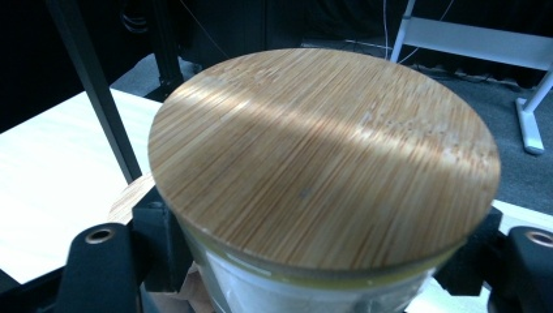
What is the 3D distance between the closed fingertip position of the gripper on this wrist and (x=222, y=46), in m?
1.55

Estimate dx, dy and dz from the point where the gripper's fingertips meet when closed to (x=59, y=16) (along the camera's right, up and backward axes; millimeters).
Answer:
(-118, 77, -30)

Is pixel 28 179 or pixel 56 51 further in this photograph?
pixel 56 51

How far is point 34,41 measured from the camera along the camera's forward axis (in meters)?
0.97

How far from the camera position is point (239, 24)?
56.22 inches

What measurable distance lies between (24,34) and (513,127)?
215.7 centimetres

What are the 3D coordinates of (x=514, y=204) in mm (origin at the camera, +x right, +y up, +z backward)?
(928, -187, -1095)

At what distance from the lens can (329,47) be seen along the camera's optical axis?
2056 millimetres

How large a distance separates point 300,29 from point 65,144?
74.16 inches

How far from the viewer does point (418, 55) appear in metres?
1.88

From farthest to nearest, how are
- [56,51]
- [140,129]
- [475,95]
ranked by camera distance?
[475,95], [56,51], [140,129]

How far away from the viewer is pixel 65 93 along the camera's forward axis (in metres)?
1.13

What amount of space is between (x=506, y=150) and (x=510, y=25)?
71.9 centimetres

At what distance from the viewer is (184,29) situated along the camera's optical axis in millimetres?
1526

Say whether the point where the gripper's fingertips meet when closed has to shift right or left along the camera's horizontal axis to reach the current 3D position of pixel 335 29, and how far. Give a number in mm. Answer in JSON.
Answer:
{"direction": "right", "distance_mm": 411}

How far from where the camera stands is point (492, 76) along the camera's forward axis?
1832 millimetres

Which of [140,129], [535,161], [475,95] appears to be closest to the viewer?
[140,129]

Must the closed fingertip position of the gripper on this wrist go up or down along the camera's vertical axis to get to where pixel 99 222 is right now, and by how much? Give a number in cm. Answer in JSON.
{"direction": "down", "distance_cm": 5.4}

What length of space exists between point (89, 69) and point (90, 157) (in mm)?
199

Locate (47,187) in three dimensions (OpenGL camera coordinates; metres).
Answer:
(-0.234, -0.032, -0.288)

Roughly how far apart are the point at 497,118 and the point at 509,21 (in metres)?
0.51

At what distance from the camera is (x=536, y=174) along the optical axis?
47.95 inches

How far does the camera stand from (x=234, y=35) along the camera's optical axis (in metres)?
1.47

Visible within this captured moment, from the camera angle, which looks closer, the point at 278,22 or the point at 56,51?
the point at 56,51

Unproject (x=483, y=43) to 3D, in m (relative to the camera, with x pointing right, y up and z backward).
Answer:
(1.096, 0.596, -1.488)

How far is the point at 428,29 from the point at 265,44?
897 mm

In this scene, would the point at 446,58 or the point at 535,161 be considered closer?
the point at 535,161
